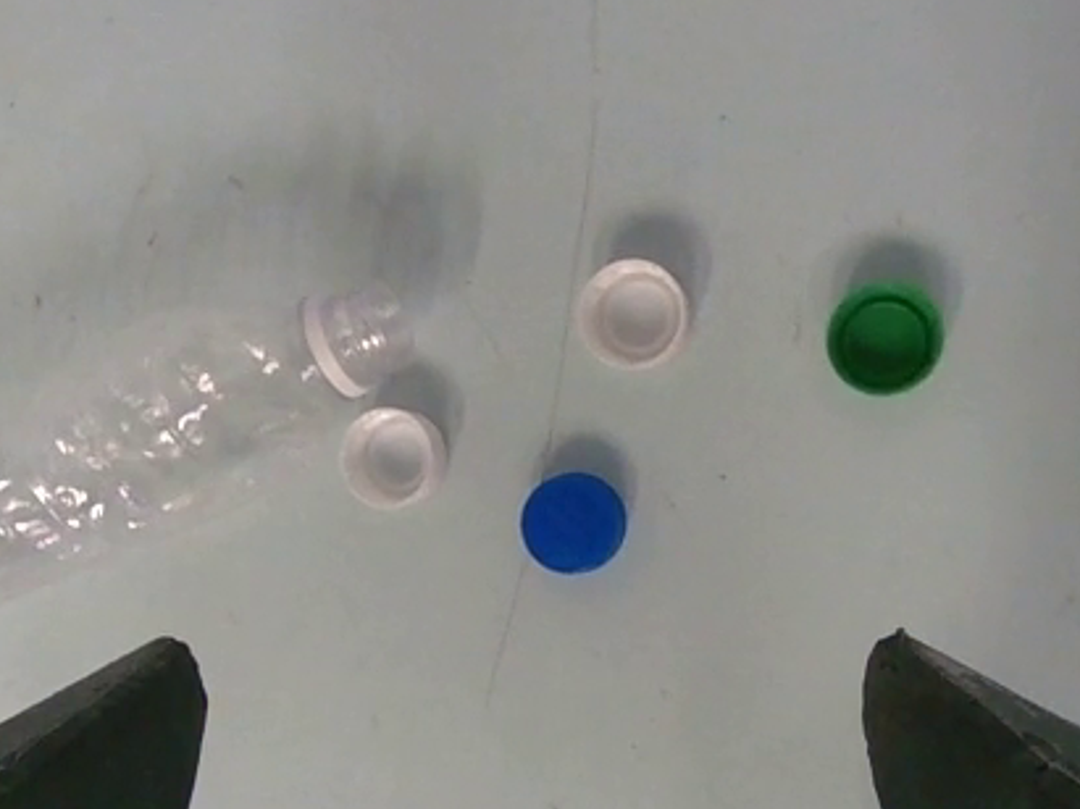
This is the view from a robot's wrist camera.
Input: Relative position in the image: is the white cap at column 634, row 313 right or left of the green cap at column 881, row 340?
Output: left
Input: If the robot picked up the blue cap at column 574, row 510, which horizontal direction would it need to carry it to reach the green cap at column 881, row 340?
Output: right
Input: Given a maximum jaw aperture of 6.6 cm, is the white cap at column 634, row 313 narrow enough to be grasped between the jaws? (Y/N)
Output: Y.
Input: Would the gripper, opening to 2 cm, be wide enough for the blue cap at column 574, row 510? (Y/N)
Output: N.
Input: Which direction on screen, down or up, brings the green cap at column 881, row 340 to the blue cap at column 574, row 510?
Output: down
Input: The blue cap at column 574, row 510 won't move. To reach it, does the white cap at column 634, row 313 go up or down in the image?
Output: down
